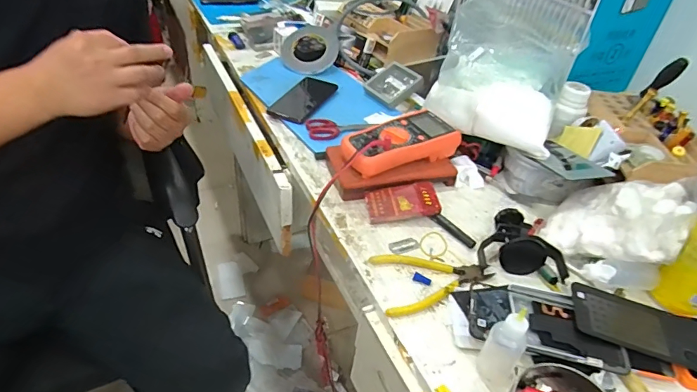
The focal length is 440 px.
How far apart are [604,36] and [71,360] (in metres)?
1.070

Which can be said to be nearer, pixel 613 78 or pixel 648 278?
pixel 648 278

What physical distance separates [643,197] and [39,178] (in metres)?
0.858

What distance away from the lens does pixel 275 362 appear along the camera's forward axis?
126.6 centimetres

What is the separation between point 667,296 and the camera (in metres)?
0.540

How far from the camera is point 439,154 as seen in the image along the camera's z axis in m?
0.710

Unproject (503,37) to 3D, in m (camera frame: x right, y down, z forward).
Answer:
(0.243, -0.248, 0.695)

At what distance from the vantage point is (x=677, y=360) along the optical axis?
0.479 metres

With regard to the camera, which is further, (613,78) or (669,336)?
(613,78)

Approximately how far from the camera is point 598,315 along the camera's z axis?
1.646ft

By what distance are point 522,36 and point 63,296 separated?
2.734 ft

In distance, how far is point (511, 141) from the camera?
2.165ft

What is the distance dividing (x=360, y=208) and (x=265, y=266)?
1.013m

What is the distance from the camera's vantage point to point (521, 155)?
0.666m

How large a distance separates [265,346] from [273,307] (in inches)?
7.09

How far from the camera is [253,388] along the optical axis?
3.982ft

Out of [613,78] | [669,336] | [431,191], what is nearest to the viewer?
[669,336]

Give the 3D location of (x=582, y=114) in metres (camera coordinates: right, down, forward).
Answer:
(0.392, -0.136, 0.742)

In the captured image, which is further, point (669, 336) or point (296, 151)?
point (296, 151)

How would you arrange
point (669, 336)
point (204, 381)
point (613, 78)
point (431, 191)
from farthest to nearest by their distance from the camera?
point (613, 78)
point (204, 381)
point (431, 191)
point (669, 336)

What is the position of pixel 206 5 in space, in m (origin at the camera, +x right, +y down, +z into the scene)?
(-0.427, -0.575, 1.338)

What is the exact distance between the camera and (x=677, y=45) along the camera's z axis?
0.895 metres

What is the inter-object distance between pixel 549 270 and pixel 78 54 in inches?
24.32
